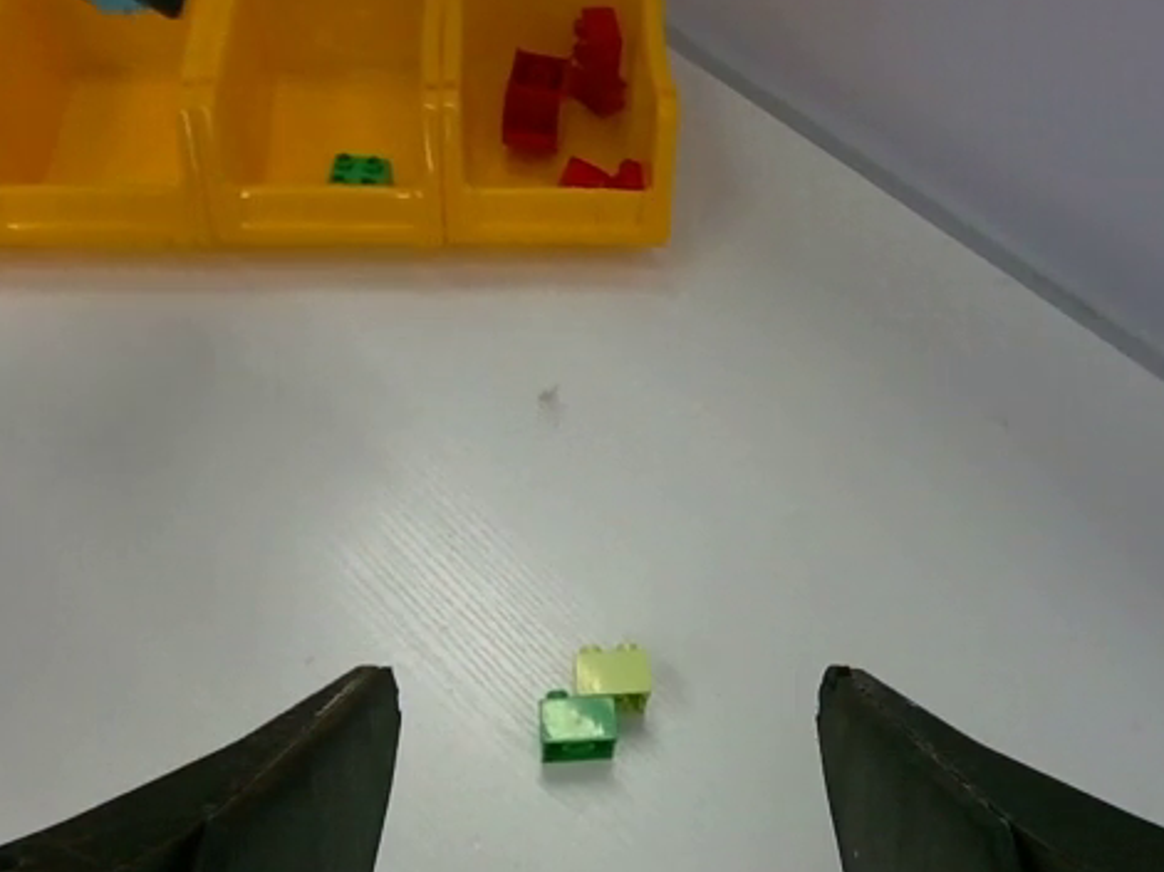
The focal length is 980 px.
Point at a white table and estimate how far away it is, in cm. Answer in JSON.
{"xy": [194, 509], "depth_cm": 46.6}
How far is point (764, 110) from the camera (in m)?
0.62
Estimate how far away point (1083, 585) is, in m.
0.48
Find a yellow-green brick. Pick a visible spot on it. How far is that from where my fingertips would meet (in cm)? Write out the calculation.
Where the fingertips would meet: pixel (603, 688), depth ≈ 14.9 cm
Yellow-green brick: pixel (612, 675), depth ≈ 41.0 cm
Forward = object depth - fingertip depth = 41.0 - 14.9 = 26.1 cm
Right of the fingertips ≈ 0.4 cm
Down from the fingertips ≈ 3.1 cm
Total distance = sqrt(forward^2 + right^2 + down^2) = sqrt(26.1^2 + 0.4^2 + 3.1^2) = 26.3 cm
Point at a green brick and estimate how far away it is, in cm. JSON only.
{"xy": [575, 727], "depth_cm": 39.8}
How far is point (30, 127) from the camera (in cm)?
53.1
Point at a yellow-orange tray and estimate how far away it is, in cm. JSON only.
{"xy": [318, 221], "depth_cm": 50.8}
